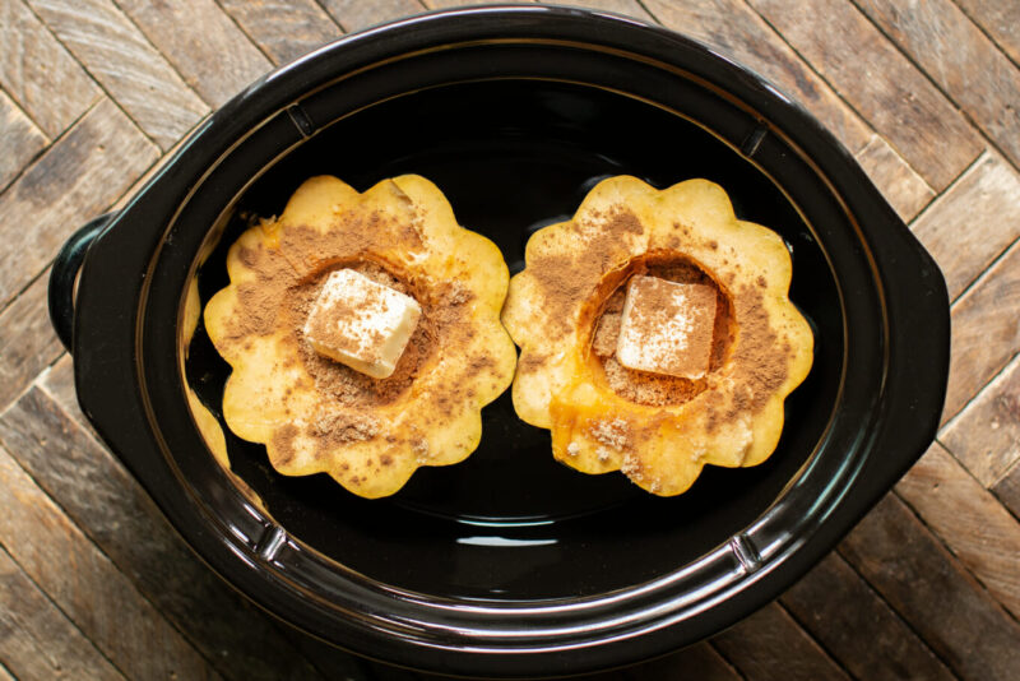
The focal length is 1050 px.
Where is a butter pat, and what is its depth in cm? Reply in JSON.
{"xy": [361, 323], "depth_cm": 41.5}
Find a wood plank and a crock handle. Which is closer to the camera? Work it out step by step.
Wood plank: at (895, 179), depth ≈ 50.3 cm
Crock handle: at (69, 277), depth ≈ 43.5 cm
Depths: 43.5 < 50.3
Closer: crock handle
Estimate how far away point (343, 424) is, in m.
0.427
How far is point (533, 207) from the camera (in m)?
0.456
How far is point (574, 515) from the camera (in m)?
0.452
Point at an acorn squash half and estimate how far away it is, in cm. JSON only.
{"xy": [334, 392], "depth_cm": 43.5}
